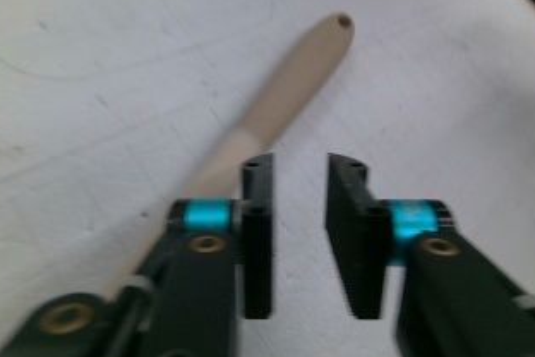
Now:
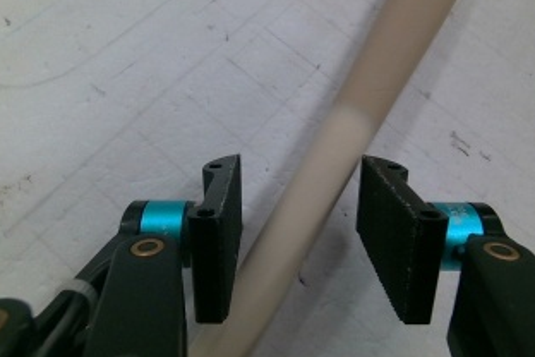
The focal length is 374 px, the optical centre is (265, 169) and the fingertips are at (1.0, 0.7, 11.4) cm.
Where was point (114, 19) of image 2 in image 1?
[130, 52]
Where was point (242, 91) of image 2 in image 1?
[215, 137]
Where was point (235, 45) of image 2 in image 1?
[220, 102]
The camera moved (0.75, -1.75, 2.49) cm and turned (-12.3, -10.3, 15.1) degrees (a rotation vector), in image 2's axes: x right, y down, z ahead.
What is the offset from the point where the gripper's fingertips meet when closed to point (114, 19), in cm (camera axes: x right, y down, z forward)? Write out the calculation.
In image 1: (130, 52)
Lens distortion: small
Without the rotation = (130, 52) rotated by (12.3, 10.3, -15.1) degrees = (157, 0)
Shift in x = 157 - 114 = 43 px
Pixels from centre = 157 - 265 = -108 px
Depth = (focal length * move right - pixels from centre * move ahead) / shift = (374 * 0.75 - (-108) * 2.49) / 43 = (280.5 - (-268.92)) / 43 = 549.42 / 43 = 12.8 cm
Right of the camera = (x - centre x) * depth / focal length = (114 - 265) * 12.8 / 374 = -5.2 cm
Down from the camera = (y - centre y) * depth / focal length = (19 - 169) * 12.8 / 374 = -5.1 cm
Offset = (right, down, depth) - fingertips = (-5.2, -5.1, 12.8) - (1.0, 0.7, 11.4) = (-6.2, -5.8, 1.4) cm
Would the fingertips close on that exact spot? no
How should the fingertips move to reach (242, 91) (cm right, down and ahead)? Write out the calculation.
In image 1: (215, 137)
Lens distortion: small
Without the rotation = (215, 137) rotated by (12.3, 10.3, -15.1) degrees = (264, 61)
Shift in y = 61 - 91 = -30 px
Pixels from centre = 61 - 169 = -108 px
Depth = (focal length * move down - pixels from centre * move ahead) / shift = (374 * (-1.75) - (-108) * 2.49) / (-30) = (-654.5 - (-268.92)) / (-30) = -385.58 / (-30) = 12.9 cm
Right of the camera = (x - centre x) * depth / focal length = (242 - 265) * 12.9 / 374 = -0.8 cm
Down from the camera = (y - centre y) * depth / focal length = (91 - 169) * 12.9 / 374 = -2.7 cm
Offset = (right, down, depth) - fingertips = (-0.8, -2.7, 12.9) - (1.0, 0.7, 11.4) = (-1.8, -3.4, 1.5) cm
Would the fingertips close on that exact spot? no
